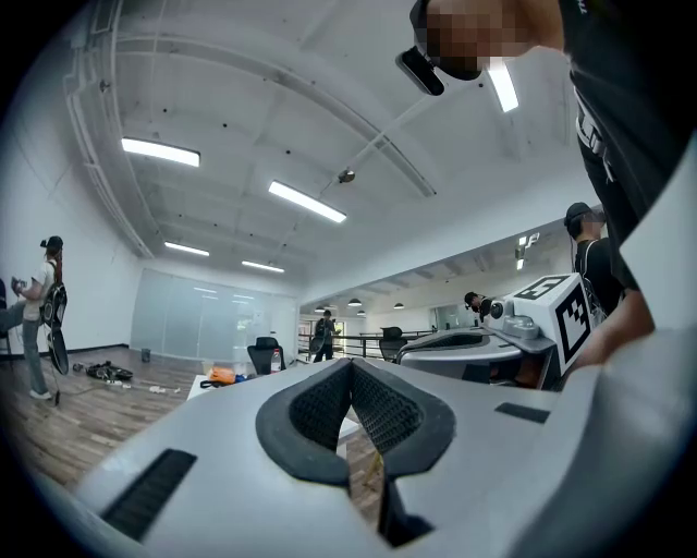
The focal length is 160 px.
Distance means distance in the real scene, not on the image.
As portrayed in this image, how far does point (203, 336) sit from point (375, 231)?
18.470 ft

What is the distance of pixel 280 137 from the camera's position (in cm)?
195.0

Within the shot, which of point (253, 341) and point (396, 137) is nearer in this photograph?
point (396, 137)

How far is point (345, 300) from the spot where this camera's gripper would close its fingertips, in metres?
6.205

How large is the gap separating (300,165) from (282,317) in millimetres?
4799

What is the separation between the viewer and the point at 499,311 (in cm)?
14.4

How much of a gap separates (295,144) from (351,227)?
7.950 ft

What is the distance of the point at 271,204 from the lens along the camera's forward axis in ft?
10.999

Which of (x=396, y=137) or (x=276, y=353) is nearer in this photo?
(x=276, y=353)

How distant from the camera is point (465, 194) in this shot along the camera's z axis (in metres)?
2.218

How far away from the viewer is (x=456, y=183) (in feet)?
7.690

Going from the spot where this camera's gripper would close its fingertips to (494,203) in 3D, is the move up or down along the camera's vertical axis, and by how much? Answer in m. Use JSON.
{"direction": "up", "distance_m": 1.160}

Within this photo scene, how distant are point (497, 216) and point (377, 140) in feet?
6.443

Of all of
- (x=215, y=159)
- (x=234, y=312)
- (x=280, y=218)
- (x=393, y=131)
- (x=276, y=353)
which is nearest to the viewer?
(x=276, y=353)

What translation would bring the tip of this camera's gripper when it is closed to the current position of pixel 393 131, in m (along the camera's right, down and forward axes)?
(0.579, -2.051, 1.653)

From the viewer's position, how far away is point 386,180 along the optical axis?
9.038 ft

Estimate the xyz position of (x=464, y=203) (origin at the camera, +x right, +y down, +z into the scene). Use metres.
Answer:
(1.856, -1.213, 2.231)

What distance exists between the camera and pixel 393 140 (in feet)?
6.182

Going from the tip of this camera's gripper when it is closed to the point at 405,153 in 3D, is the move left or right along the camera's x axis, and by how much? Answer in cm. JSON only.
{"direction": "right", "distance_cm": 82.4}

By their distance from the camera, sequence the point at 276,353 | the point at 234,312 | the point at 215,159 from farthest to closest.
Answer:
the point at 234,312, the point at 215,159, the point at 276,353

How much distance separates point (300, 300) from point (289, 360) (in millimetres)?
2228

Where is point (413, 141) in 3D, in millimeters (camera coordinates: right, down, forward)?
(907, -1979, 1889)

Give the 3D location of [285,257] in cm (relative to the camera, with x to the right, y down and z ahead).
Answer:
(-225.8, -69.0, 548.5)

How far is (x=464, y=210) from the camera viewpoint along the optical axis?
2.223 metres

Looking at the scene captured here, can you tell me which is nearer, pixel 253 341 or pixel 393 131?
pixel 393 131

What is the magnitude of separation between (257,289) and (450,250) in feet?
18.463

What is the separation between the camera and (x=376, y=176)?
2.685 m
